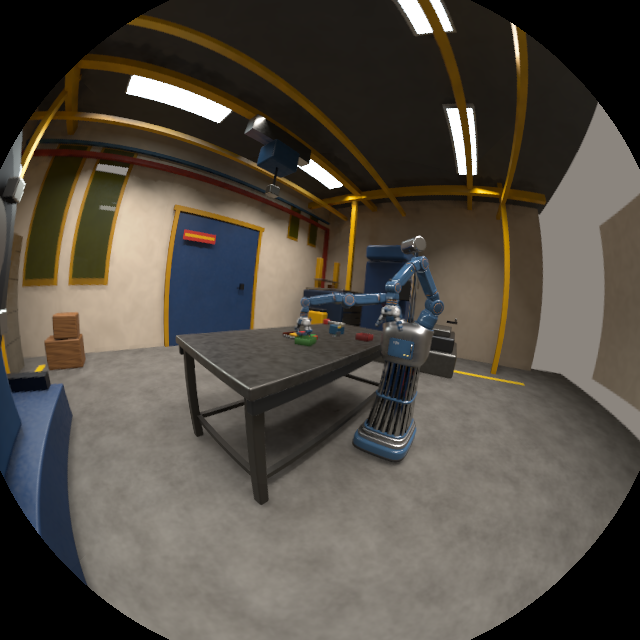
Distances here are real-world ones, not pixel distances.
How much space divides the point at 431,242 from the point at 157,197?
6.741 meters

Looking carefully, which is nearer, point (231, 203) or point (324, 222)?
point (231, 203)

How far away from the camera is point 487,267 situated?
4.286 metres

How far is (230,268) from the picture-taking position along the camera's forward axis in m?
4.481

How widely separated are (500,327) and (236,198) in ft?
21.793

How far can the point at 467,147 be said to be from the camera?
2.172m

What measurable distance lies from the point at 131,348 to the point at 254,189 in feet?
15.086

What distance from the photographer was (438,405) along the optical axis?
2314mm

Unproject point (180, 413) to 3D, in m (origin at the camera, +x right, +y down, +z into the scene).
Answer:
(-1.361, 0.912, 1.631)

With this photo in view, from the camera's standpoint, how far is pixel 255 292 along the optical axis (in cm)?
514.8

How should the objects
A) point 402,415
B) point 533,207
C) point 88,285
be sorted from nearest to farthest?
point 402,415 < point 88,285 < point 533,207

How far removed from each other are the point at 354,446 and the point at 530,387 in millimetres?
3992

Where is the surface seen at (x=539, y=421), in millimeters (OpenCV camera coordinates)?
(2877, 1330, 1479)

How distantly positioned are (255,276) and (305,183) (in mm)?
3076

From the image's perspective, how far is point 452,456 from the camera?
4.365 ft

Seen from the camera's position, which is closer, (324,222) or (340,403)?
(340,403)

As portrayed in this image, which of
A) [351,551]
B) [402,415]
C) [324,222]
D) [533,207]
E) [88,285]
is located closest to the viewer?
[351,551]

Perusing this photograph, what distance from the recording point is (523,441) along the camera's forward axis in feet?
4.080

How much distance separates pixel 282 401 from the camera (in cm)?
88.7

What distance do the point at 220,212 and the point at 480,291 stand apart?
6.684 meters

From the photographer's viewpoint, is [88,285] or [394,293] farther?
[88,285]

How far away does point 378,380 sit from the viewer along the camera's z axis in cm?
317.3

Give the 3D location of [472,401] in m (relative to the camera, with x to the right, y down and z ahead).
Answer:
(2.179, 1.164, 2.347)
